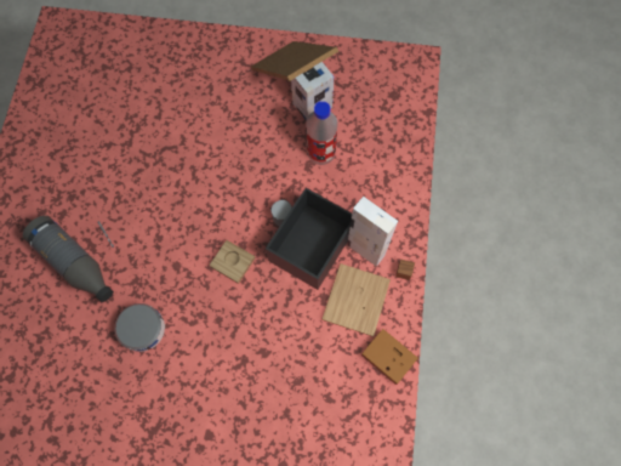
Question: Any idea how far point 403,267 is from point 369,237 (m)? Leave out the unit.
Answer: 0.120

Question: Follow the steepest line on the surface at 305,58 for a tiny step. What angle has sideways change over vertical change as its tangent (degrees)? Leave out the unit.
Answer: 46

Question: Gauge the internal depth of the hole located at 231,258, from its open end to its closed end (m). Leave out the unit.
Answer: 0.013

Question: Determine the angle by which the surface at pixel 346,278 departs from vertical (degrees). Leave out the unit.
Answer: 90

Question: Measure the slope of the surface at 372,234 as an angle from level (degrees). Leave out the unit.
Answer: 90

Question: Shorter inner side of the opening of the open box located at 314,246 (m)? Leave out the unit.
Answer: 0.102

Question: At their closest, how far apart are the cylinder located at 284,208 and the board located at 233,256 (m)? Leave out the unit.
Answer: 0.079

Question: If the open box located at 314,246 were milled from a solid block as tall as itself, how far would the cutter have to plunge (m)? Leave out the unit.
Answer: 0.078

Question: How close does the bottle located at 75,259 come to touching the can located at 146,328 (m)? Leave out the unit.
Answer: 0.040

